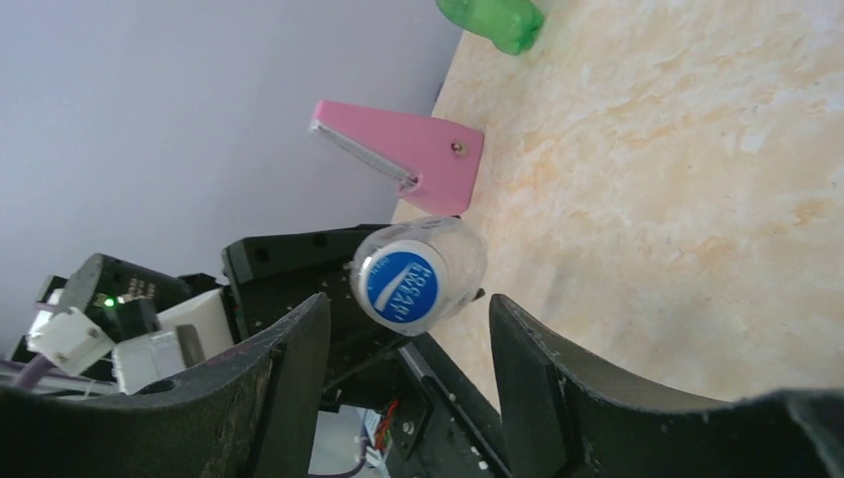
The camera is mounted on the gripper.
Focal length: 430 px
Prompt: Compute the distance along the gripper's forward axis from the finger tips to the green bottle near (505,20). Report lengths in m.
Response: 0.419m.

Prompt: Which way to the green bottle near (505,20) from the tool tip, left or right?
Response: Right.

